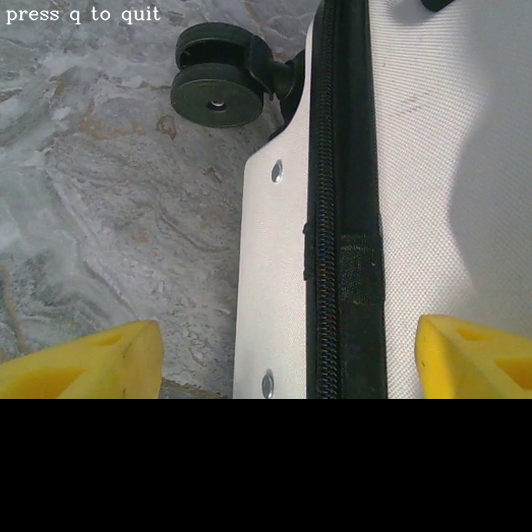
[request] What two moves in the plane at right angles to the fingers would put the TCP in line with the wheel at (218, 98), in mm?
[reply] The horizontal and vertical correction to target the wheel at (218, 98) is 40 millimeters to the left and 20 millimeters up.
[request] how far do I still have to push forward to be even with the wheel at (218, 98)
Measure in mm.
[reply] The gripper's remaining advance to be level with the wheel at (218, 98) is 164 millimeters.
